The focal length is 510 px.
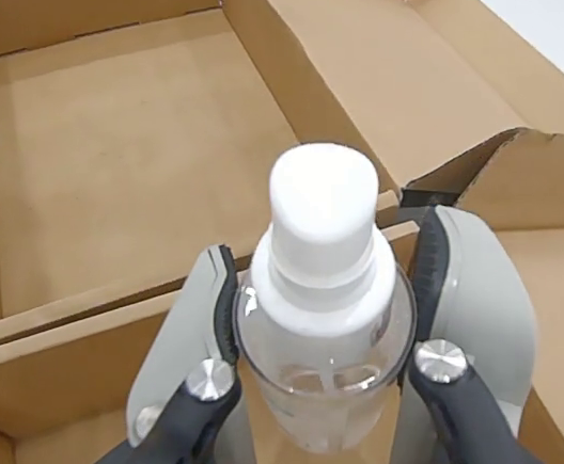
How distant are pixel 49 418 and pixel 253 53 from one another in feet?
0.983

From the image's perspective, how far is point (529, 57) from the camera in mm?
453

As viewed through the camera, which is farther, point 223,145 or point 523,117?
point 523,117

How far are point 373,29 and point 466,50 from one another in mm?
120

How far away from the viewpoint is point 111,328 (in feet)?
0.710

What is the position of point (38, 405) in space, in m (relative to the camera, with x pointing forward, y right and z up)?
(0.238, -0.108, -0.078)

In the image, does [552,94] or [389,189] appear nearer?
[389,189]

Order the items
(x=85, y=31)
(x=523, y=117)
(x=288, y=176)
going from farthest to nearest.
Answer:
(x=85, y=31), (x=523, y=117), (x=288, y=176)

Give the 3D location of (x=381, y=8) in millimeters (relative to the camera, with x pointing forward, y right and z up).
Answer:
(468, 90, 206)

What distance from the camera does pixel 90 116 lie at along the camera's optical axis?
399 mm

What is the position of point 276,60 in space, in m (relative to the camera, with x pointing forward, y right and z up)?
(0.377, -0.005, 0.124)

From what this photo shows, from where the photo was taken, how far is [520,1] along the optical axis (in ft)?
5.602

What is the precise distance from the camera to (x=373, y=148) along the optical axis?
0.269 m

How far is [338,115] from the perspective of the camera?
0.298 m

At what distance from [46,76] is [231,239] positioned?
9.08 inches

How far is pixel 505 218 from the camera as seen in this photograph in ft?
0.807

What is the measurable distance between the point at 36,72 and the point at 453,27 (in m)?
0.377

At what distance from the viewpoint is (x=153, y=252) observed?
0.319 m

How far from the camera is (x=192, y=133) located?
0.382 metres

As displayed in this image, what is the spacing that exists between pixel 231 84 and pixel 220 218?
0.133 m

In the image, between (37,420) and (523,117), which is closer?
(37,420)

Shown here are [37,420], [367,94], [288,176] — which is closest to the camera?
[288,176]

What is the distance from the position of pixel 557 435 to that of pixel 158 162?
0.960 feet
